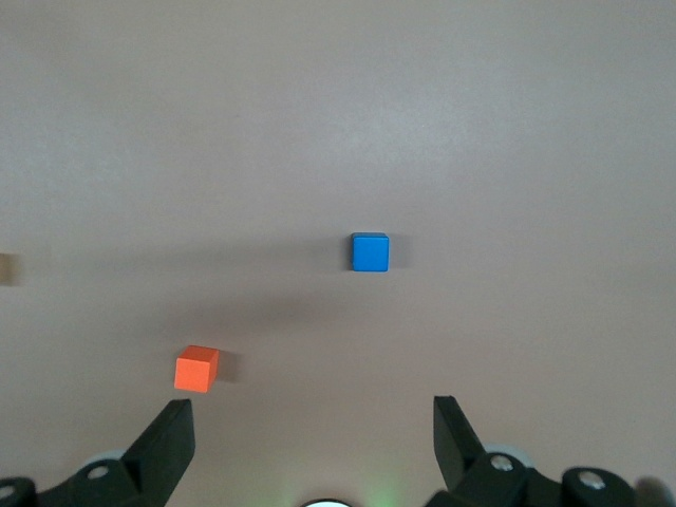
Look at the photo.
Q: Do we move right or left to line up with the blue block?
a: left
b: right
A: b
Q: gripper cam: up or down to line up with the blue block?
a: up
b: down
A: a
Q: How much does the wrist need to advance for the fingertips to be even with the blue block?
a: 779 millimeters
b: 409 millimeters
A: b
